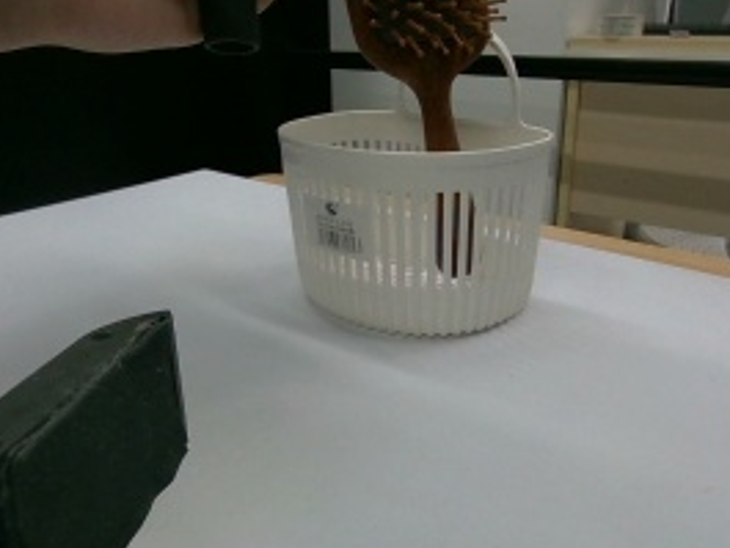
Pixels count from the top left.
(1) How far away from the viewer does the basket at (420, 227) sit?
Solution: The camera sees the basket at (420, 227) at a depth of 0.296 metres.
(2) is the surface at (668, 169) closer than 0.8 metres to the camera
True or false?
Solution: False.
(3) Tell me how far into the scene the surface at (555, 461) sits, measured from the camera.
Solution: Along the camera's viewing axis, the surface at (555, 461) is 0.227 metres out.
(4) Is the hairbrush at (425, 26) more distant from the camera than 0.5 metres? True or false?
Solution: False.
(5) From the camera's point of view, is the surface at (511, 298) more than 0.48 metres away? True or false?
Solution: False.
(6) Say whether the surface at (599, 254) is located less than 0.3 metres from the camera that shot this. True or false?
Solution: False.
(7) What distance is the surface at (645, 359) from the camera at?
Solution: Seen from the camera, the surface at (645, 359) lies at a depth of 0.294 metres.
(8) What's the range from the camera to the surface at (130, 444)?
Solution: The surface at (130, 444) has a depth from the camera of 0.078 metres.
